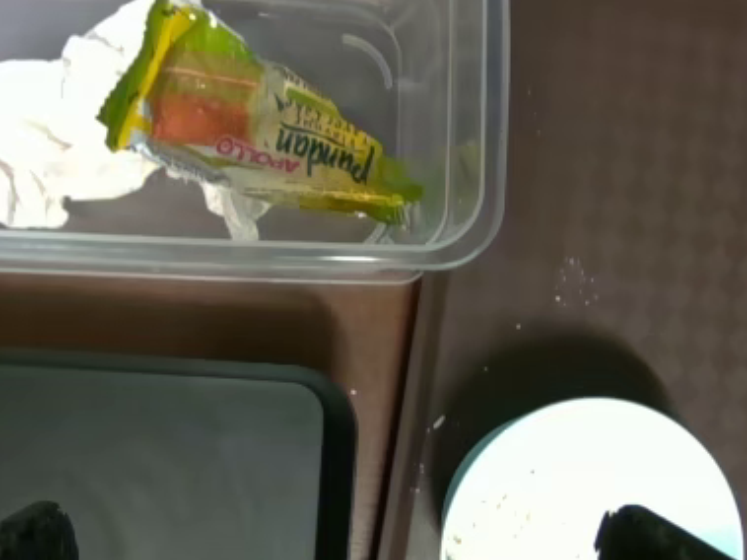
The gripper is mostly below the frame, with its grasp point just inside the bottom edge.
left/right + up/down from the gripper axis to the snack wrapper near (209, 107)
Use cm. 4.4 cm left and 3.8 cm up.
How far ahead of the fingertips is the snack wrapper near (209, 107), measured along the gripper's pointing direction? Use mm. About 163 mm.
